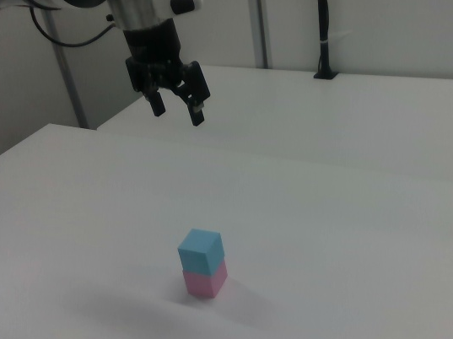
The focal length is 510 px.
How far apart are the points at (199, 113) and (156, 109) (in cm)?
10.0
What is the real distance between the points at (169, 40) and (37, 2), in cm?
18.1
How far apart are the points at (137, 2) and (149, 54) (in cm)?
7.6
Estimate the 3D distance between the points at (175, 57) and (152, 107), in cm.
12.6
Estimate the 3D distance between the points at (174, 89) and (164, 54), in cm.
5.7
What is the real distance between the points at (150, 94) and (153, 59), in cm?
10.8
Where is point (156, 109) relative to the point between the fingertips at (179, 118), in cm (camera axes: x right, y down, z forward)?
-4.0, -1.7, 1.4
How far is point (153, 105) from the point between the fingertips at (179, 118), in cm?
4.9
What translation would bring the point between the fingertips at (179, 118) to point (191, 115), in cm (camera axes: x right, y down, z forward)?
2.6, 0.1, -4.4
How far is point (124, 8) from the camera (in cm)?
69.9
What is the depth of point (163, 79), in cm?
77.8
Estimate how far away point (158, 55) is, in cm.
74.4
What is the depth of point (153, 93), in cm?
85.0
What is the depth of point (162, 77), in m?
0.775
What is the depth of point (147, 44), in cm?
73.4
